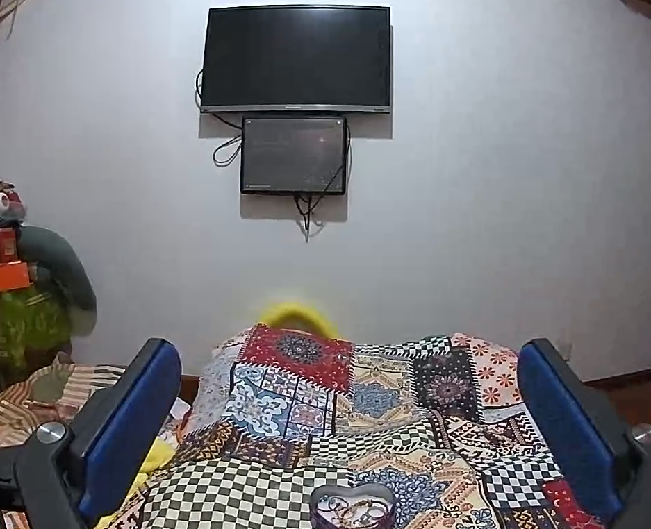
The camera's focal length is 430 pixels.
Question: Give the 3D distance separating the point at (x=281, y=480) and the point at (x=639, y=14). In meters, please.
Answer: 2.46

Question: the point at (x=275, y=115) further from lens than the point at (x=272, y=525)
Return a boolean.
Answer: true

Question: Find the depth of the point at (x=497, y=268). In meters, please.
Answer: 1.69

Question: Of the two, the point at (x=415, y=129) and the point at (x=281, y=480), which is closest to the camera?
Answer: point at (x=281, y=480)

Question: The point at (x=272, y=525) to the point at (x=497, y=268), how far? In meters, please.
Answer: 1.50

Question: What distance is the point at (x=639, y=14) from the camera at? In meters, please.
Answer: 1.46

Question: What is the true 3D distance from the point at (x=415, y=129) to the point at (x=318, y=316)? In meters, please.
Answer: 0.84

